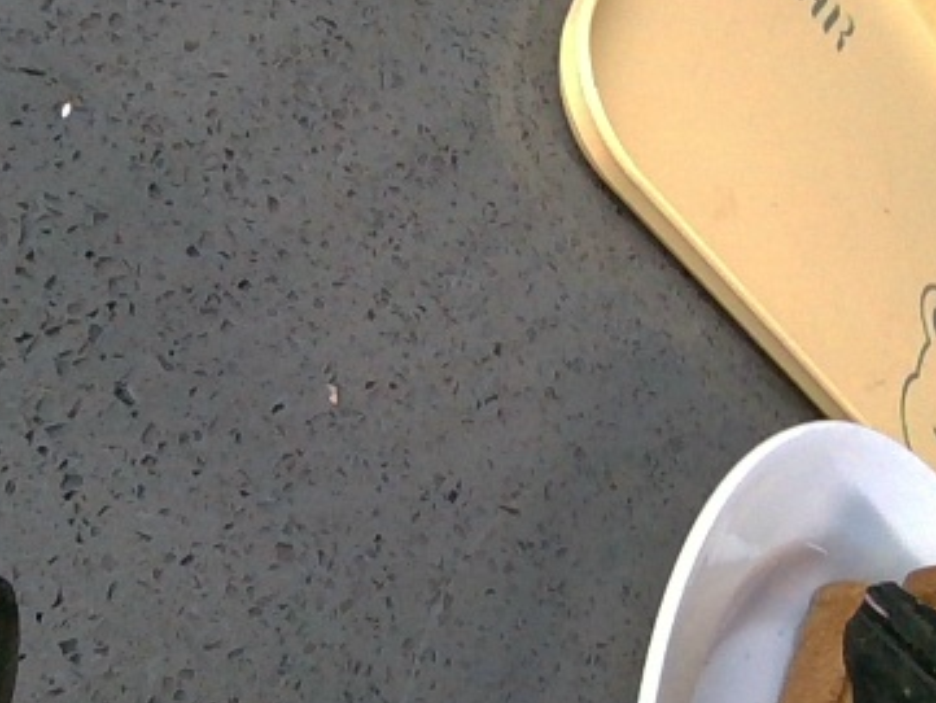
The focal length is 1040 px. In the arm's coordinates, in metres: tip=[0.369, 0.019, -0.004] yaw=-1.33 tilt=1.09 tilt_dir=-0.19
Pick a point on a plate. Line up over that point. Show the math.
Plate: at (722, 693)
Where the gripper would land: (57, 687)
Error right in the image ≈ 0.163 m
Error up in the image ≈ 0.014 m
Image right, in the arm's axes = (cos(yaw), sin(yaw)) = (cos(-1.33), sin(-1.33)) = (0.238, -0.971)
Image up, in the arm's axes = (-sin(yaw), cos(yaw)) = (0.971, 0.238)
Move = error right * image right + error up * image up = 0.163 * (0.238, -0.971) + 0.014 * (0.971, 0.238) = (0.052, -0.155) m
Goal = tip + move = (0.369, 0.019) + (0.052, -0.155) = (0.421, -0.136) m
Length of the move = sqrt(0.052^2 + (-0.155)^2) = 0.163 m
Lined up before moving (within 0.02 m)? 0.163 >= 0.02, so no
